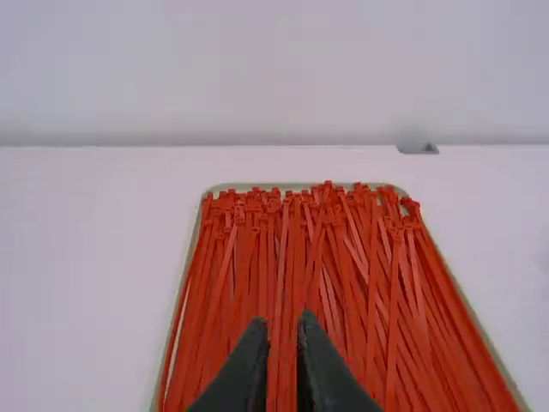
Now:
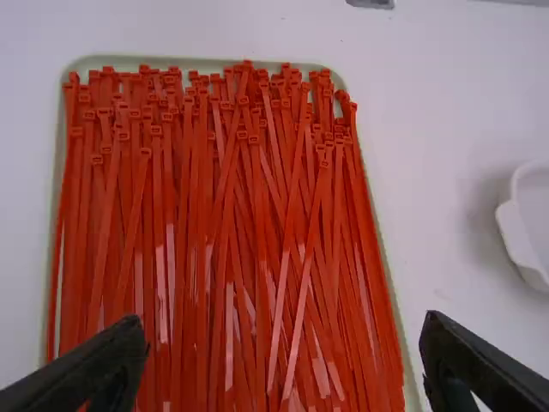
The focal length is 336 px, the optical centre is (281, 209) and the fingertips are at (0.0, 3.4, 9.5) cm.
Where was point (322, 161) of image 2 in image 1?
[395, 236]
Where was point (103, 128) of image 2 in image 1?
[226, 218]
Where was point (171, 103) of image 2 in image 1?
[274, 205]
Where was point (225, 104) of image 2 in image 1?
[313, 203]
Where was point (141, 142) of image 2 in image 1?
[252, 224]
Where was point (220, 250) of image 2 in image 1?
[312, 297]
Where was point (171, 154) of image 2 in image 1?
[273, 234]
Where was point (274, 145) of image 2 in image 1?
[353, 229]
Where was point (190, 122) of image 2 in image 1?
[288, 214]
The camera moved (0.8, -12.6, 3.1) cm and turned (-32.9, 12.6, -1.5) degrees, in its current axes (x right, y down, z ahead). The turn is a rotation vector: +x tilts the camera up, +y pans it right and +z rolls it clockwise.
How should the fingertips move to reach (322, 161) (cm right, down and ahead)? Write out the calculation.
Match in image 1: (395, 236)
Lens distortion: small
With the camera's turn undone = (395, 236) rotated by (32.9, -12.6, 1.5) degrees = (326, 34)
Disparity in y = 34 − 161 = -127 px
Pixels from centre = 34 − 209 = -175 px
Depth = (focal length × move down − pixels from centre × move ahead) / disparity = (336 × (-12.6) − (-175) × 3.1) / (-127) = (-4233.6 − (-542.5)) / (-127) = -3691.1 / (-127) = 29.1 cm
Right of the camera = (x − centre x) × depth / focal length = (322 − 281) × 29.1 / 336 = 3.6 cm
Down from the camera = (y − centre y) × depth / focal length = (161 − 209) × 29.1 / 336 = -4.2 cm
From the fingertips = (right, down, depth) − fingertips = (3.6, -4.2, 29.1) − (0.0, 3.4, 9.5) = (3.6, -7.6, 19.6) cm
If I closed now, would that point be between the fingertips? no
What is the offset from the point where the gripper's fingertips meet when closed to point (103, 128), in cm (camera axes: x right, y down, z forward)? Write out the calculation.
Match in image 1: (226, 218)
Lens distortion: small
With the camera's turn undone = (226, 218) rotated by (32.9, -12.6, 1.5) degrees = (129, -7)
Disparity in y = -7 − 128 = -135 px
Pixels from centre = -7 − 209 = -216 px
Depth = (focal length × move down − pixels from centre × move ahead) / disparity = (336 × (-12.6) − (-216) × 3.1) / (-135) = (-4233.6 − (-669.6)) / (-135) = -3564 / (-135) = 26.4 cm
Right of the camera ≈ -14.2 cm
Down from the camera ≈ -6.4 cm
From the fingertips = (right, down, depth) − fingertips = (-14.2, -6.4, 26.4) − (0.0, 3.4, 9.5) = (-14.2, -9.8, 16.9) cm
If I closed now, would that point be between the fingertips? no
